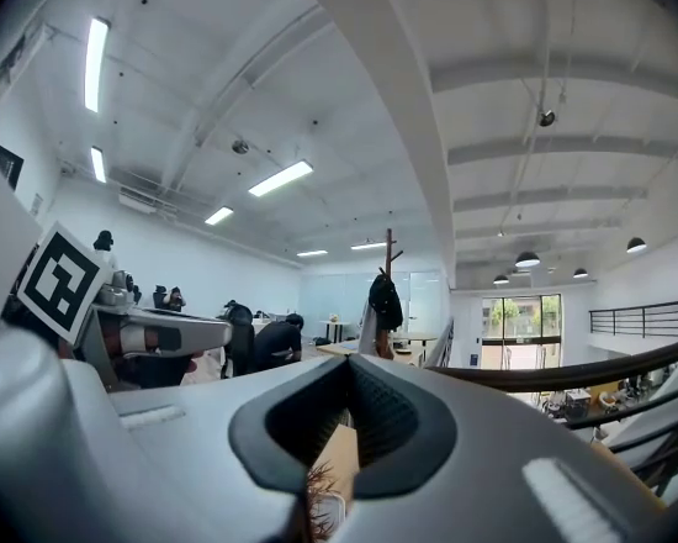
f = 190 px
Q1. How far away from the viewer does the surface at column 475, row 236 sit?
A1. 162.2 in.

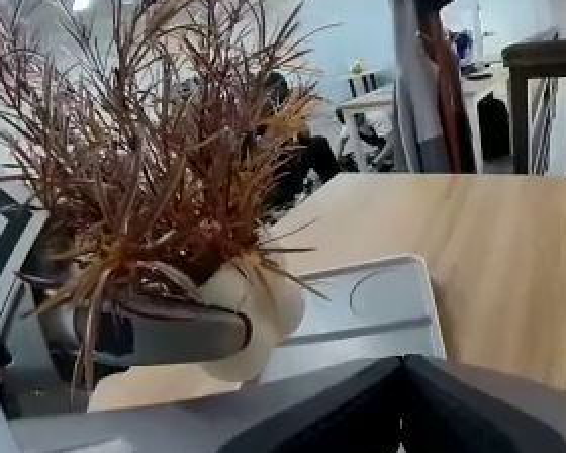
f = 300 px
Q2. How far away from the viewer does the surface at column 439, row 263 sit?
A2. 15.4 in.

